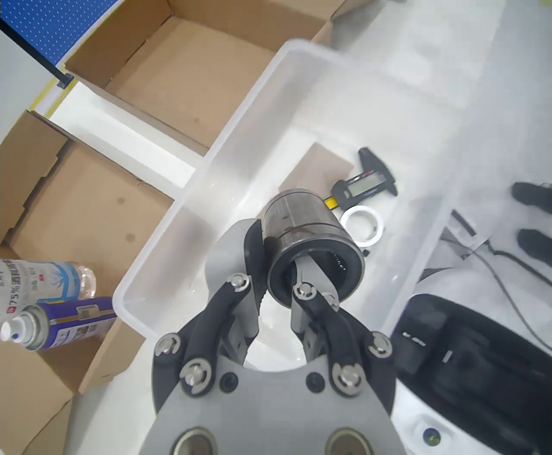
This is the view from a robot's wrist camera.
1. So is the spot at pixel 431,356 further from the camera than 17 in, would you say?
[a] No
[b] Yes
[b]
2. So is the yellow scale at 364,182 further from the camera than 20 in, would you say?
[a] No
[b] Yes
[a]
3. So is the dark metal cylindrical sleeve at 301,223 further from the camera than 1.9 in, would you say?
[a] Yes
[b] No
[a]
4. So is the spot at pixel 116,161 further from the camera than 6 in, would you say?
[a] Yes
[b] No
[a]
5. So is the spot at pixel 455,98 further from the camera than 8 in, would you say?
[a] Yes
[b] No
[a]
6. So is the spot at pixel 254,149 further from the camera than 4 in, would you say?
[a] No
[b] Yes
[b]
